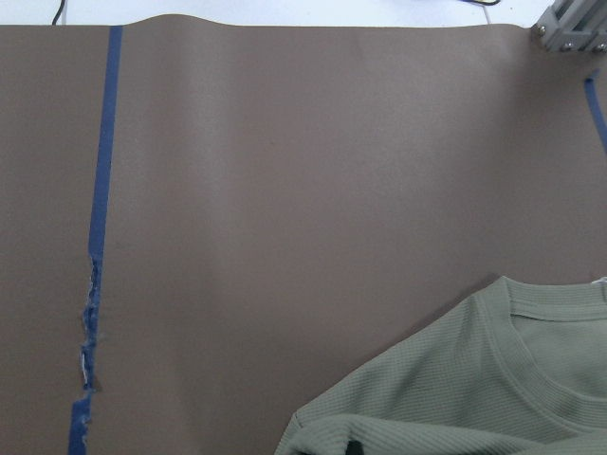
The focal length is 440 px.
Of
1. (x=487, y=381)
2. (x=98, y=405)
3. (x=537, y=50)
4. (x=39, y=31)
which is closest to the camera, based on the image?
(x=98, y=405)

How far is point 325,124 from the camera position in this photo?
344 mm

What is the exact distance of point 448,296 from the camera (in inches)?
11.90

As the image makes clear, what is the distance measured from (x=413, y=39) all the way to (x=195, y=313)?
0.964 ft

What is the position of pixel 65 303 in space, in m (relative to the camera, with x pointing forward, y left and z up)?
(0.277, 0.150, -0.046)

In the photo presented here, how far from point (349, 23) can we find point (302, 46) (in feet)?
0.627

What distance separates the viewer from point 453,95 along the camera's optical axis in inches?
14.45

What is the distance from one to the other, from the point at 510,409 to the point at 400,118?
22.2 cm

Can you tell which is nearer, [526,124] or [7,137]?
[7,137]

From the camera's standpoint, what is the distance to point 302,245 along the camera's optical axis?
0.306 metres

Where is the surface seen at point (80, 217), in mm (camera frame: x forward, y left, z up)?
(299, 152, 9)

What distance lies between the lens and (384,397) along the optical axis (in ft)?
0.890

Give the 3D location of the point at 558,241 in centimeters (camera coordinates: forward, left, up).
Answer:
(32.5, -18.8, -0.8)

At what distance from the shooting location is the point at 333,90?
35.8 cm

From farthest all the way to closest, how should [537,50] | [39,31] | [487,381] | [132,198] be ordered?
[537,50] → [39,31] → [132,198] → [487,381]

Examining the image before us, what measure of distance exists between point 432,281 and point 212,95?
217 mm

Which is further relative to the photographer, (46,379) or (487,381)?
(487,381)

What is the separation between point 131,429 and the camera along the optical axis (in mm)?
254

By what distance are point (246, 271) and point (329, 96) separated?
0.160m

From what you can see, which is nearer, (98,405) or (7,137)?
(98,405)

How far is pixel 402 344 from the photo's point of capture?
285 mm

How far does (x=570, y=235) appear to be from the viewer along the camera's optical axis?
32.8 centimetres

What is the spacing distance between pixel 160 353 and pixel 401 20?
474 mm
